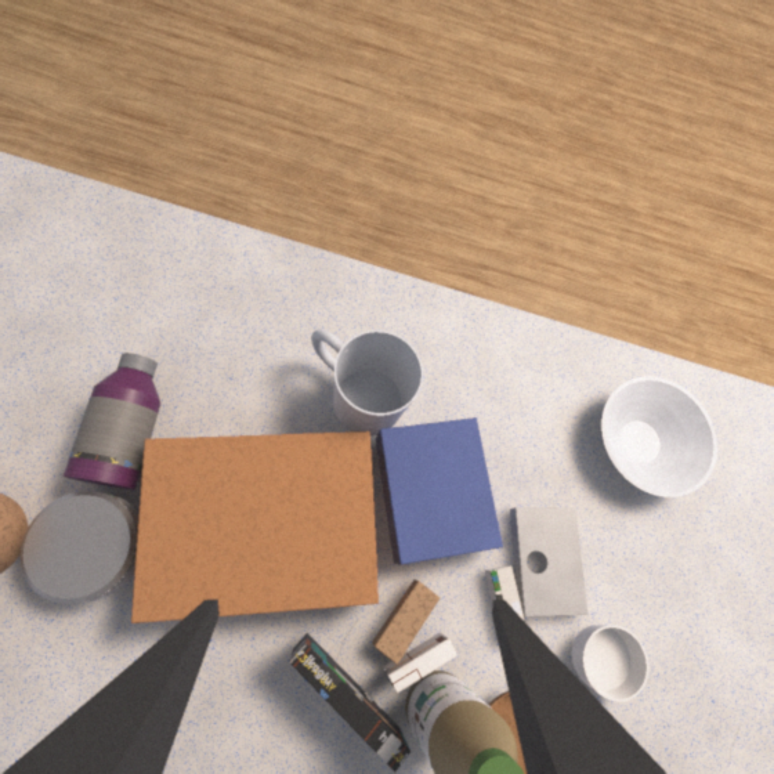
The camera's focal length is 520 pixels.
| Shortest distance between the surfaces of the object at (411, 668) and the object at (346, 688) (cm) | 2 |
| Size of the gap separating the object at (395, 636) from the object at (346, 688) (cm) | 3 |
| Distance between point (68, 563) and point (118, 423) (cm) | 11 |
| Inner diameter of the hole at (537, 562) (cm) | 2 |
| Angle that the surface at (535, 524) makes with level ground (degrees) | 0 |
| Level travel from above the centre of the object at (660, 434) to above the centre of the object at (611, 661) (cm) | 21 |
